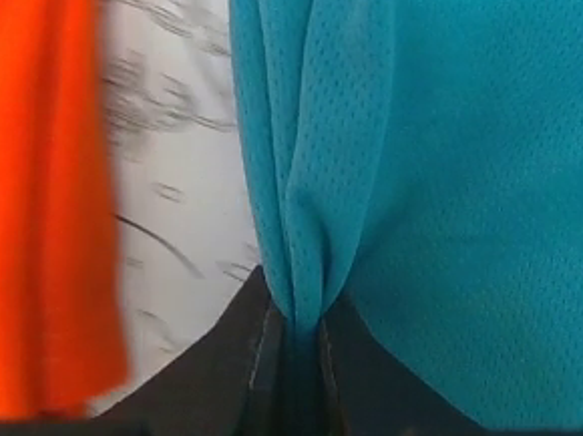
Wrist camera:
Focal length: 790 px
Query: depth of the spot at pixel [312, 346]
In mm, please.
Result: 104 mm.
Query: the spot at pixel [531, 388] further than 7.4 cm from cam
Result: Yep.
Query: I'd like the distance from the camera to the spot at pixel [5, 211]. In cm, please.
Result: 17.4 cm.
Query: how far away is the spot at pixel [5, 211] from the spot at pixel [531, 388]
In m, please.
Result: 0.116 m.
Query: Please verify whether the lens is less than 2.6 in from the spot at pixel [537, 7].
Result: Nope.
